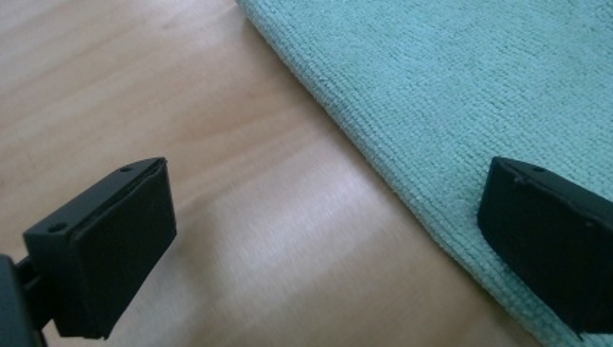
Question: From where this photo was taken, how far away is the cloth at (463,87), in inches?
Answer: 4.1

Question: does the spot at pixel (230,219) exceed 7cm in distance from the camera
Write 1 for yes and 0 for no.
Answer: 1

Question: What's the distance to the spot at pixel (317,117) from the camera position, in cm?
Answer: 11.6

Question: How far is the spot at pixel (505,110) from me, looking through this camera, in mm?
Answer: 101

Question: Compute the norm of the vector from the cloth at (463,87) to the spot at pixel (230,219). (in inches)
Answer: 3.5

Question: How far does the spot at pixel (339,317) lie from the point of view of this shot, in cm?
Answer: 9.0

